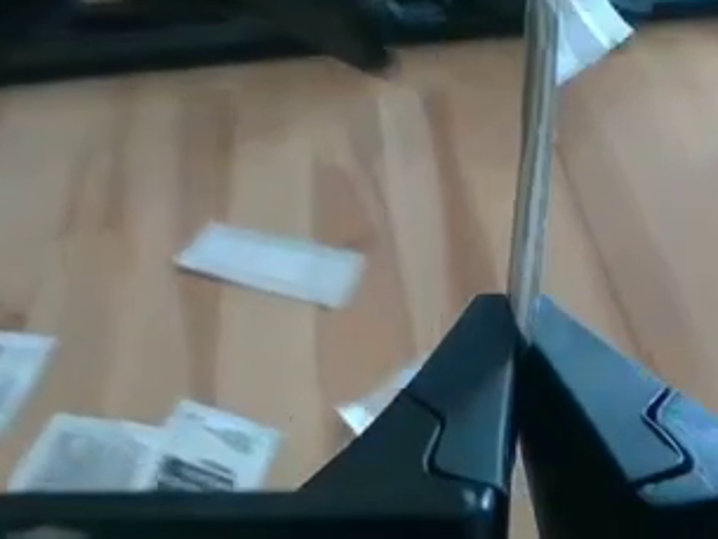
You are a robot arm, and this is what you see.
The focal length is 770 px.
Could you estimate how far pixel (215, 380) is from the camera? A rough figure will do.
35 cm
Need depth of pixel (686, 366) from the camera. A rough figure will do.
32 cm
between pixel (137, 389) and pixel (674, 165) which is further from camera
pixel (674, 165)
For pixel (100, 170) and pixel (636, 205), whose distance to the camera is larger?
pixel (100, 170)
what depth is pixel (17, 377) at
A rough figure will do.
36 cm
